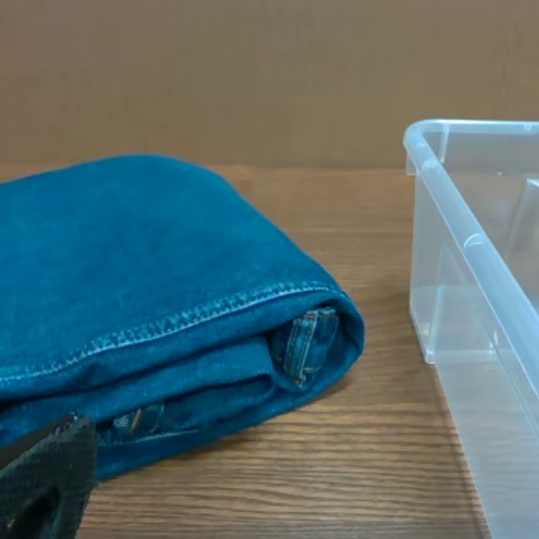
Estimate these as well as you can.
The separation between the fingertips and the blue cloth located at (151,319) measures seventeen centimetres.
